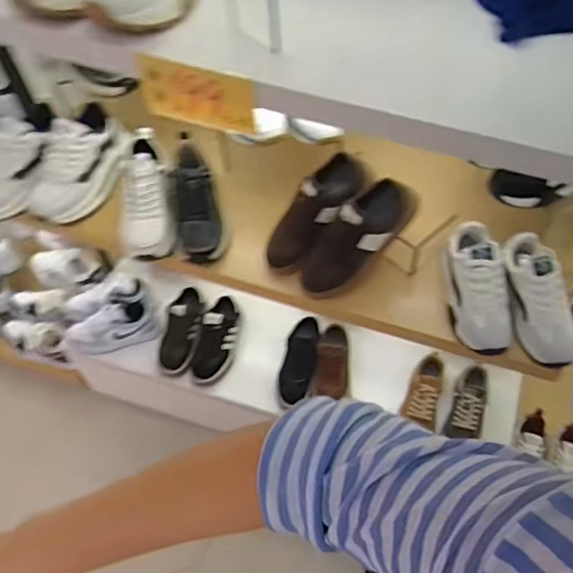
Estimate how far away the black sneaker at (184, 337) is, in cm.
145.4
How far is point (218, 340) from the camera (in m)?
1.403
